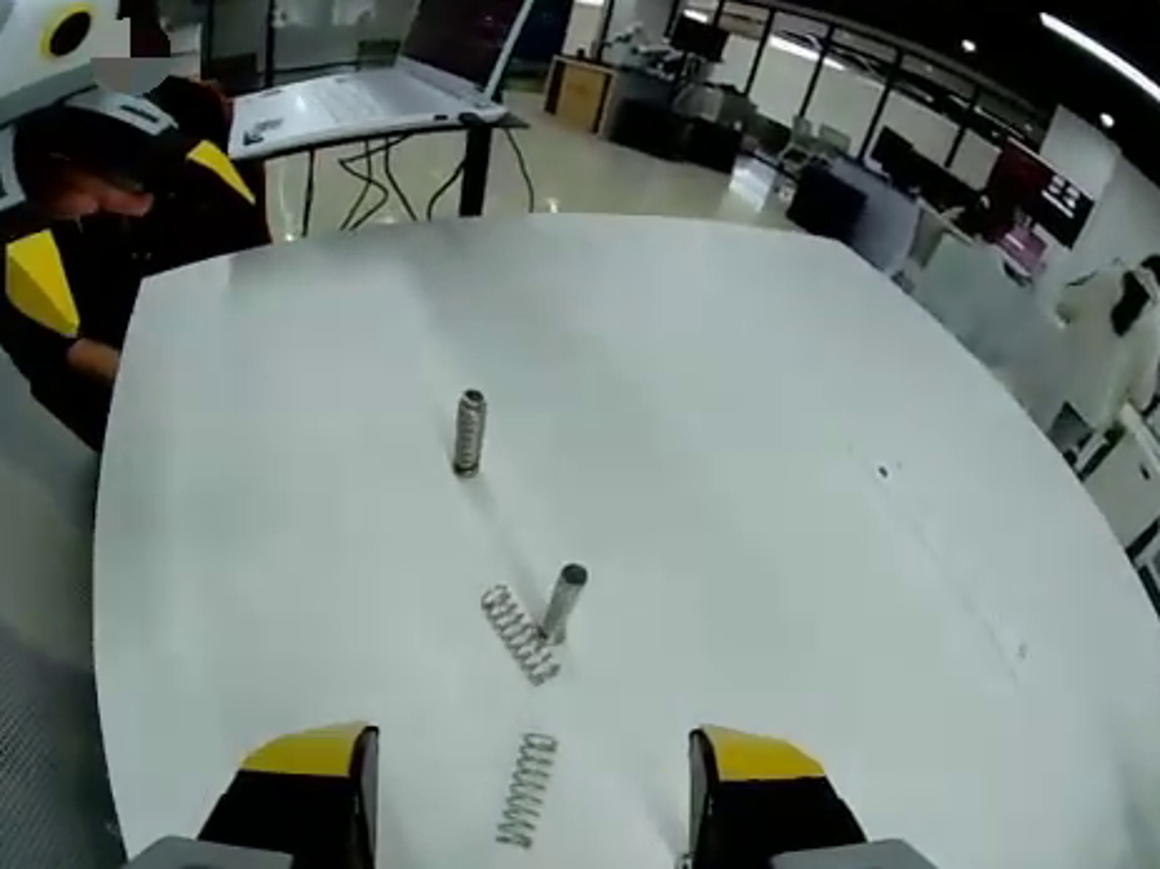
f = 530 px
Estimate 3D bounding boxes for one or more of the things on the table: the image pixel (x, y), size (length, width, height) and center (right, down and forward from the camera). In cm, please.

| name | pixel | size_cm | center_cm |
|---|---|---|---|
| metal pin | [472, 406] | [1.4, 1.2, 5.6] | [-6.2, 0.4, 29.3] |

